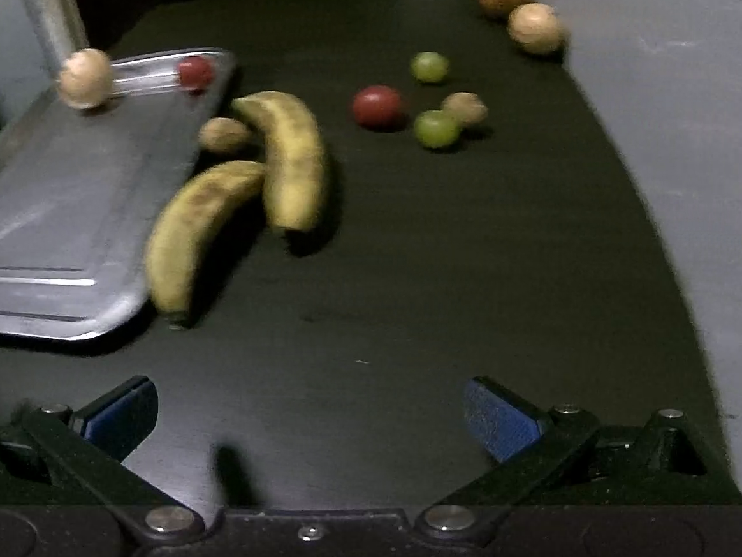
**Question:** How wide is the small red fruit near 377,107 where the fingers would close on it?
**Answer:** 0.035 metres

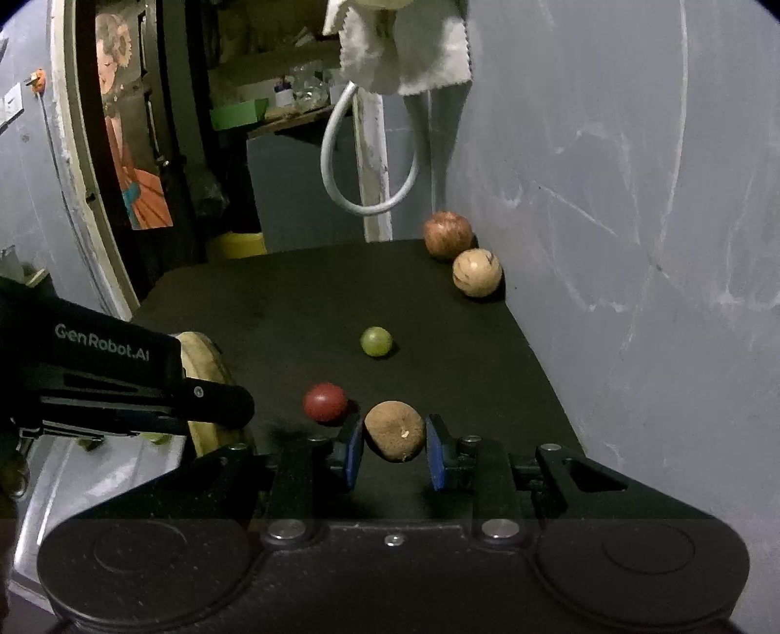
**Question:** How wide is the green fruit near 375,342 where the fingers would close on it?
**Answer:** 0.027 metres

